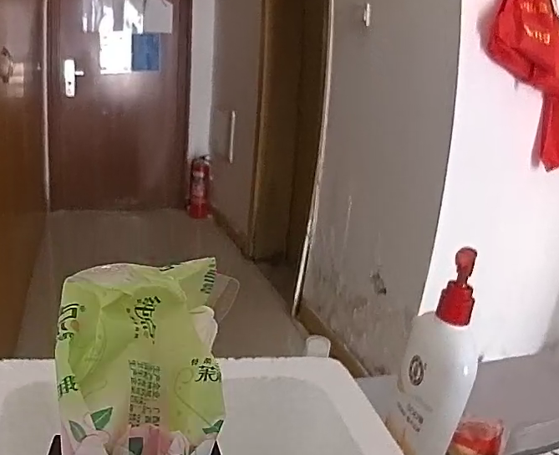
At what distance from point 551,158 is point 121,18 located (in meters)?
2.945

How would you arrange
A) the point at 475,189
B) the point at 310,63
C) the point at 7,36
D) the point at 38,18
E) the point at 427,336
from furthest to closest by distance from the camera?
the point at 38,18, the point at 310,63, the point at 7,36, the point at 475,189, the point at 427,336

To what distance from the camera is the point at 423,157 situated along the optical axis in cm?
153.3

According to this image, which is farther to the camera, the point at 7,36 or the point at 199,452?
the point at 7,36

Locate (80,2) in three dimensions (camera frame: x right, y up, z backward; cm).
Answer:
(-126.7, 163.2, -319.2)

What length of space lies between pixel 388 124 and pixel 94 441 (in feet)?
5.606

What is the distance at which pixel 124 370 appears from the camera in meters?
0.105

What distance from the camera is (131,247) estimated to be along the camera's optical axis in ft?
9.750

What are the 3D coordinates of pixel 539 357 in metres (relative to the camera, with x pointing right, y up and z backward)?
(0.384, -0.160, -0.656)

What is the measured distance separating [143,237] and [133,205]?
0.638 meters

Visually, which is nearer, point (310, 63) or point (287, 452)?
point (287, 452)

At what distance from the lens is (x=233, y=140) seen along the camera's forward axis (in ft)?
10.721

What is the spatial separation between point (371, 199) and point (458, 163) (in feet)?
1.438

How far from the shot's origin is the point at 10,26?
166.3 centimetres

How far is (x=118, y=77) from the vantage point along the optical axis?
344.2 cm

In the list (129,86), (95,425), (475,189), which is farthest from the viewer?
(129,86)

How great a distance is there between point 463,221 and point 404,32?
0.612 meters

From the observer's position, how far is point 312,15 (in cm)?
237.3

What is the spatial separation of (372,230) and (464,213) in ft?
1.311

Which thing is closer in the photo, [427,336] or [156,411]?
[156,411]

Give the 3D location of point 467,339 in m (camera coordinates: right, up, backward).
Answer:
(0.140, -0.073, -0.352)

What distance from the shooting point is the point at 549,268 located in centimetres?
171.9

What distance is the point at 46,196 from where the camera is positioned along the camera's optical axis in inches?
128.26
